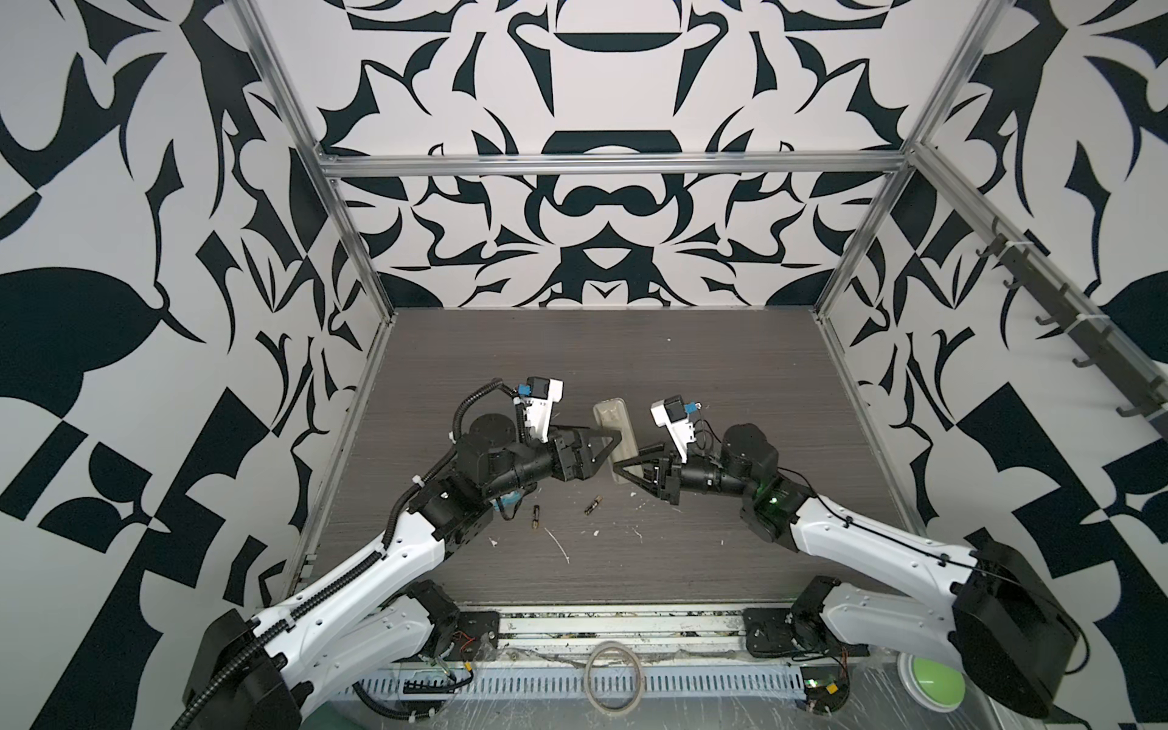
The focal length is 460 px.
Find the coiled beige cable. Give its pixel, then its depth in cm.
(614, 643), 76.8 cm
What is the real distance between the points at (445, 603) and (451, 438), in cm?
28.7
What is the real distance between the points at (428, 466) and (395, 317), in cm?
74.3
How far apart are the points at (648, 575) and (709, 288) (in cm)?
73.6
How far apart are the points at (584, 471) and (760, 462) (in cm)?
22.6
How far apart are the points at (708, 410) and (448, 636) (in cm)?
66.5
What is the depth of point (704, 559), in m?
0.836
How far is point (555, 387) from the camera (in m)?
0.664
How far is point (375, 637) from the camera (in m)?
0.558
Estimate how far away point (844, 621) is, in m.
0.612
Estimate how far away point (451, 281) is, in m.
1.201
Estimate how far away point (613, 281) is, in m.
1.188
